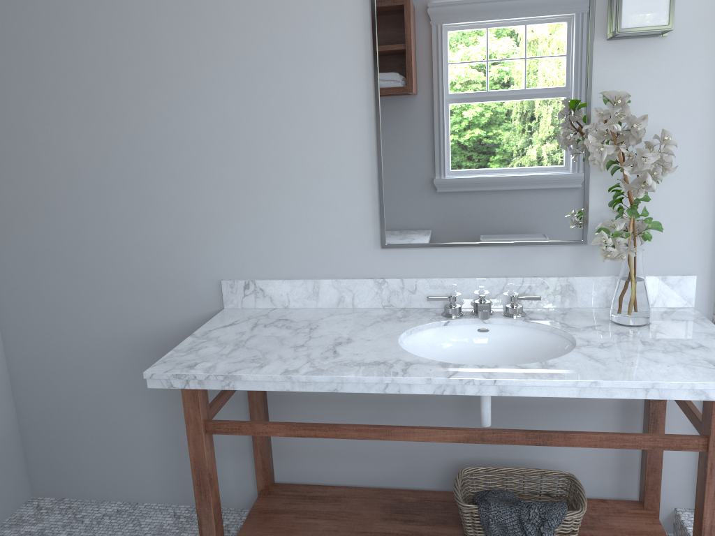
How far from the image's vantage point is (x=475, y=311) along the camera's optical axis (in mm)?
2109

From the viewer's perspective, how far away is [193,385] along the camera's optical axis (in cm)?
175

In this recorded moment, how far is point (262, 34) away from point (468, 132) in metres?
0.78

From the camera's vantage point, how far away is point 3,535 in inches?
97.7

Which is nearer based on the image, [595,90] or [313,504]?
[595,90]

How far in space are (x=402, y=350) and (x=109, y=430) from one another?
147 cm

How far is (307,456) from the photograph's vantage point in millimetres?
2464

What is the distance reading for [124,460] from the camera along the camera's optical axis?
2.62 meters

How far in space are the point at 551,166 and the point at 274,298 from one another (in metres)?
1.08

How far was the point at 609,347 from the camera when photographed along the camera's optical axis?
1755 mm

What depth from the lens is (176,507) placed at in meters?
2.61

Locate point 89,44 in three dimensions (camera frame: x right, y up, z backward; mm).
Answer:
(-960, 803, -2221)

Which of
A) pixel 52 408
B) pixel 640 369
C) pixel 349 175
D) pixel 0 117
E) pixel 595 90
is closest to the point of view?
pixel 640 369

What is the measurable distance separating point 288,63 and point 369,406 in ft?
4.22

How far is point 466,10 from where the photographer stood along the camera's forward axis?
1.96 metres

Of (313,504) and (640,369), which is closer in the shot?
(640,369)

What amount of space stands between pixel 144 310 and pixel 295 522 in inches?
39.0

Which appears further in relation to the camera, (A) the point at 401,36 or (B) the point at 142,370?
(B) the point at 142,370

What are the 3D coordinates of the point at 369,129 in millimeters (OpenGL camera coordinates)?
(42, 476, -2125)

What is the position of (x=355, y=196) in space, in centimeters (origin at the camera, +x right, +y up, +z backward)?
(-1, 25, -219)

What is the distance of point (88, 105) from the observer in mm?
2276

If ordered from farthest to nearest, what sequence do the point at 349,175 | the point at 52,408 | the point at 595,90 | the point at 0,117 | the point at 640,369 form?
the point at 52,408 > the point at 0,117 > the point at 349,175 > the point at 595,90 > the point at 640,369

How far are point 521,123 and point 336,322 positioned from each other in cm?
90
